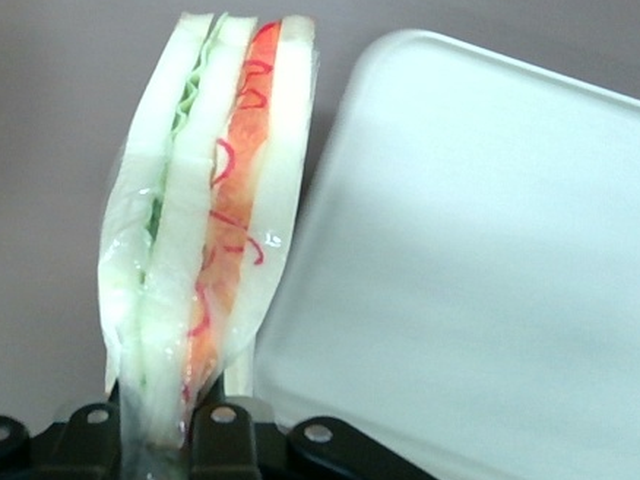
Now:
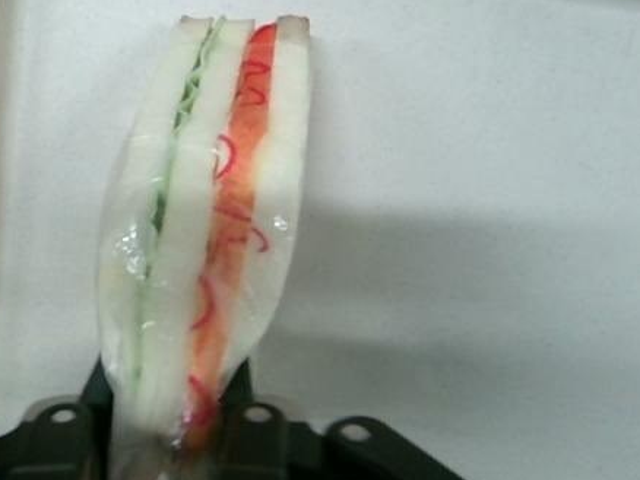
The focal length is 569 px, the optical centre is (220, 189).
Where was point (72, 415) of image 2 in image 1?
on the gripper
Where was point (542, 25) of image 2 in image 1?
out of view
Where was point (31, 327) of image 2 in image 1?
[321, 274]
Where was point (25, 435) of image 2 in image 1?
on the gripper
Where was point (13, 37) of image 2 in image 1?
[359, 97]
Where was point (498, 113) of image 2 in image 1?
out of view
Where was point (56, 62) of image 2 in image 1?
[381, 118]
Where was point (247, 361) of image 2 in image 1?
on the gripper
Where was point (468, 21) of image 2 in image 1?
out of view
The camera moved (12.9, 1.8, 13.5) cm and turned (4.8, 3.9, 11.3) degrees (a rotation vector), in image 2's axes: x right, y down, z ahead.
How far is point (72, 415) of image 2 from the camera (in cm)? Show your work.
Match in image 1: it moves with the camera, so can't triangulate
Depth ≈ 11.8 cm
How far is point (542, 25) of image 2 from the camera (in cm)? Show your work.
Match in image 1: out of view, so can't triangulate
Depth ≈ 20.4 cm
